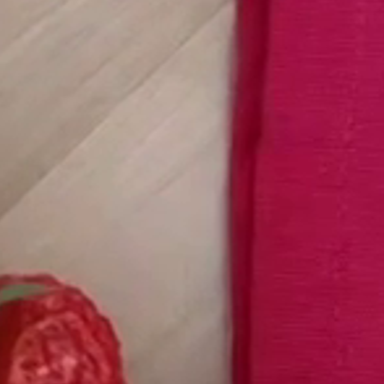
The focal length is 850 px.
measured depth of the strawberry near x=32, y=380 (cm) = 10.3
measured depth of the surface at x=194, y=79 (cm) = 14.6
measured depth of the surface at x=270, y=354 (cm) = 13.8
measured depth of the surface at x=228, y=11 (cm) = 14.8
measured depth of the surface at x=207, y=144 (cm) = 14.5
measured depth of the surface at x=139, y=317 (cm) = 13.9
